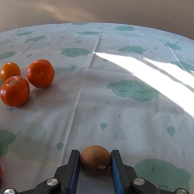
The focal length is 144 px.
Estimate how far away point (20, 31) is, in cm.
41.8
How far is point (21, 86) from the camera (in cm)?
15.7
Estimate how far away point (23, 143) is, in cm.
13.6
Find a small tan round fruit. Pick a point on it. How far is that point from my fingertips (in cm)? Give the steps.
Where the fingertips would meet: pixel (95, 157), depth ≈ 12.9 cm
Small tan round fruit: pixel (95, 159), depth ≈ 10.5 cm
Ahead = object depth - fingertip depth = 10.5 - 12.9 = -2.4 cm
Right of the fingertips ≈ 0.0 cm
Down from the fingertips ≈ -0.6 cm
Distance = sqrt(ahead^2 + right^2 + down^2) = sqrt((-2.4)^2 + 0.0^2 + (-0.6)^2) = 2.5 cm
